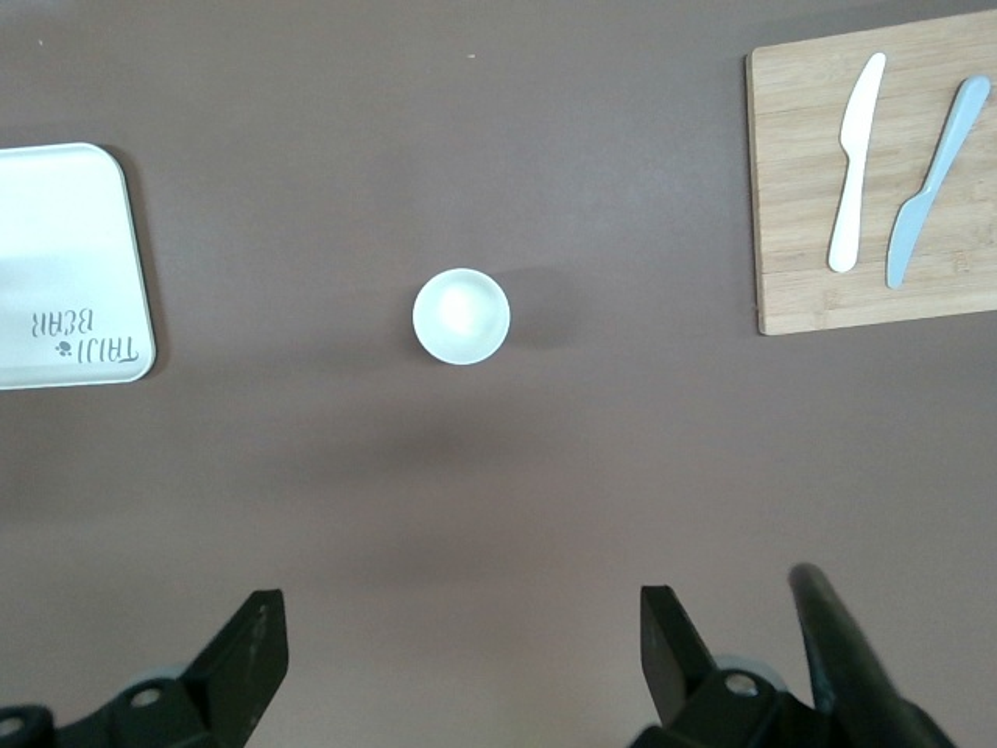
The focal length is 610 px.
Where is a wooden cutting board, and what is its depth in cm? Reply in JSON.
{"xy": [801, 81], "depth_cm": 48.9}
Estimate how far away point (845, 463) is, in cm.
56.4
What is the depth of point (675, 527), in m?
0.586
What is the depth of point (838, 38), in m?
0.482
